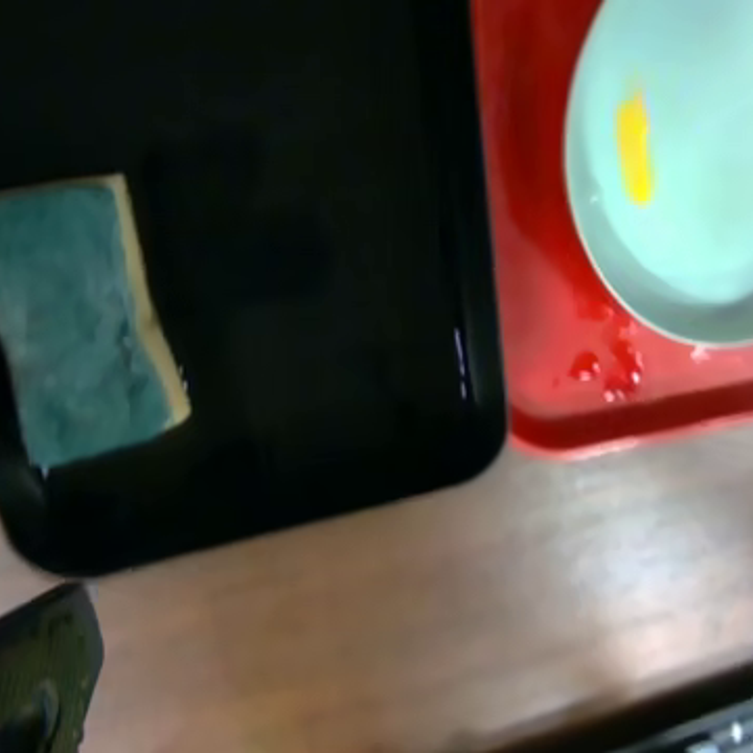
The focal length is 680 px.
Whats the length of the sponge
(1) 19 mm (2) 9 mm (3) 41 mm (4) 89 mm
4

dist the red tray at pixel 528,252 to the black tray at pixel 310,252?
(1) 32 mm (2) 55 mm (3) 94 mm
3

From where this photo was taken, how far away is the sponge?
(1) 225 mm (2) 128 mm (3) 396 mm (4) 73 mm
1

